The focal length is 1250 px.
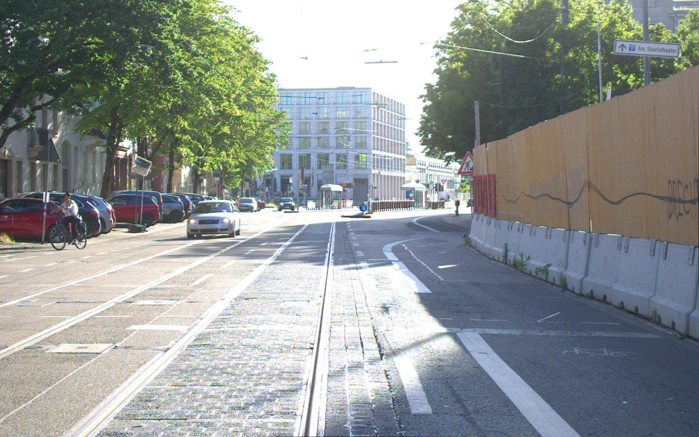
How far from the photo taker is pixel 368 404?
892cm

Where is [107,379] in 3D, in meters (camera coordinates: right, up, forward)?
(-1.97, -1.35, 10.25)

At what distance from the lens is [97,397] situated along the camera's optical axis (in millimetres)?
9205

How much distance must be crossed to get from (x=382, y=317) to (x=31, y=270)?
1086 cm

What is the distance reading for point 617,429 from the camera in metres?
8.27

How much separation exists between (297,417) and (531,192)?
66.2 feet

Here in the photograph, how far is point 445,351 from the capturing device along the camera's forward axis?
12102 mm

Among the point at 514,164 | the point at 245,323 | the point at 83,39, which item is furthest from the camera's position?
the point at 83,39

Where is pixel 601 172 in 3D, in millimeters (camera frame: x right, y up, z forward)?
(4044, 663, 19805)

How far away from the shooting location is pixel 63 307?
53.7 ft

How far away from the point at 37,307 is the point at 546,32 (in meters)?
39.0

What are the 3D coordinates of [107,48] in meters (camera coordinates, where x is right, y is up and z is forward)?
(-6.95, 4.77, 36.16)

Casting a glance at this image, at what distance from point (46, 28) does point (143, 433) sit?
89.5 ft

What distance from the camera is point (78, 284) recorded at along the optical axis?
20557 mm

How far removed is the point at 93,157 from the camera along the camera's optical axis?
74221 millimetres

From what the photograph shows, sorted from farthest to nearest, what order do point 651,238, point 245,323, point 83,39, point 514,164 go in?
point 83,39, point 514,164, point 651,238, point 245,323

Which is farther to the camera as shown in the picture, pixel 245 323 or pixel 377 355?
pixel 245 323

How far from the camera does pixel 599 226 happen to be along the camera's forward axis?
65.6 feet

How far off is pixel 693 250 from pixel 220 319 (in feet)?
18.6

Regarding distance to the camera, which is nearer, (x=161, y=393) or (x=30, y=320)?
(x=161, y=393)

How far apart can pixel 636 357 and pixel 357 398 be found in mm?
3973

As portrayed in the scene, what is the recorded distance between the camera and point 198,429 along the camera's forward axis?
799cm

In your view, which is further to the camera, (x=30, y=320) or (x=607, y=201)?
(x=607, y=201)
